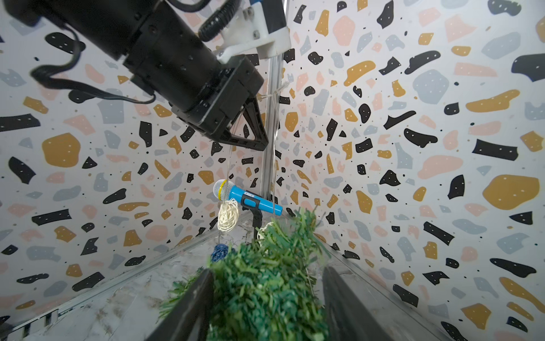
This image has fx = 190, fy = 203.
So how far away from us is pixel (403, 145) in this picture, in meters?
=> About 0.432 m
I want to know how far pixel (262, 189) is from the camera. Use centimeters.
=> About 79.8 cm
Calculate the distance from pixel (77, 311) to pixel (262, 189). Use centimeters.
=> About 58.4 cm
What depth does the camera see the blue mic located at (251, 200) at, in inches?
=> About 17.8 in
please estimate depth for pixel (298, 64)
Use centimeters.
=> About 57.5 cm
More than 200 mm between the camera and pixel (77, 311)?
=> Yes
